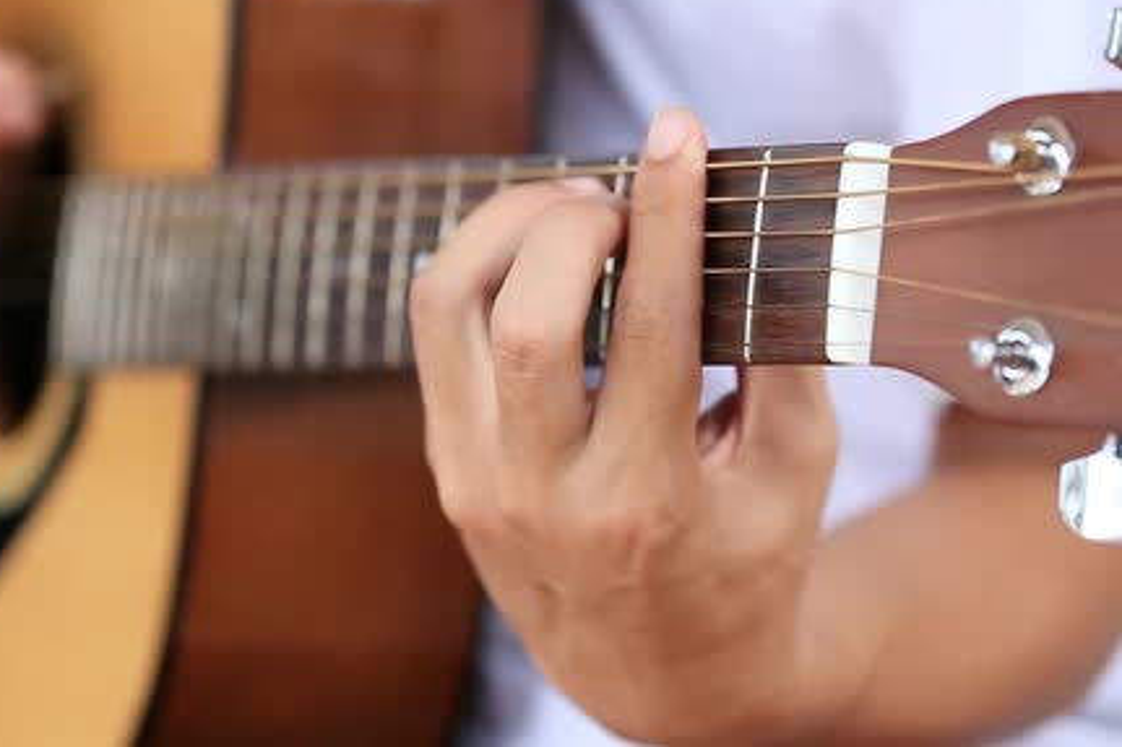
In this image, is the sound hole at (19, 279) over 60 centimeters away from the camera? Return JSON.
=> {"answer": true}
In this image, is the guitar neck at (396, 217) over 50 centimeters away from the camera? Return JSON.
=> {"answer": true}
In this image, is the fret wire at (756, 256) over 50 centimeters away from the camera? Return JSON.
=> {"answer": true}
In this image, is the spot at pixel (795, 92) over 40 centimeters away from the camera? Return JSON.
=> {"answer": true}
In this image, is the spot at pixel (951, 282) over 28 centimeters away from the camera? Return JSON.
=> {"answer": true}
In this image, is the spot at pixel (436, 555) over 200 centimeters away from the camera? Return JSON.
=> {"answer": false}
